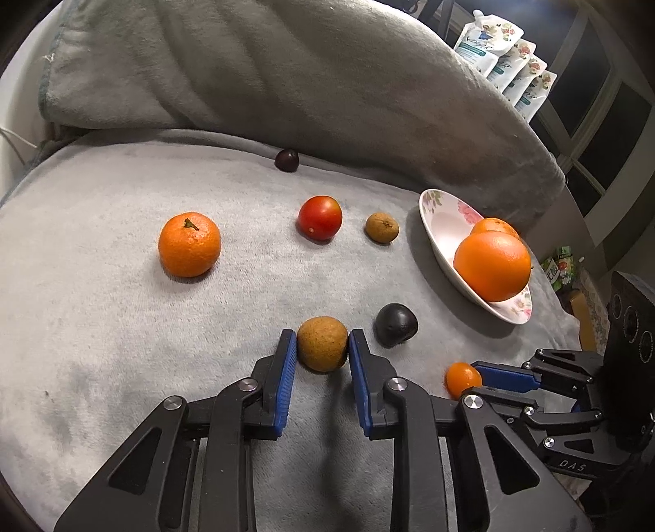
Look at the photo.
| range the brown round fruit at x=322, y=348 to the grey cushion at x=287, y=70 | 21.9 centimeters |
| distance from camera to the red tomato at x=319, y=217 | 17.0 centimeters |
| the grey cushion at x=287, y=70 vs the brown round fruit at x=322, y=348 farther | The grey cushion |
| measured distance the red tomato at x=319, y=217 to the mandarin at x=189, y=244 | 8.9 centimeters |
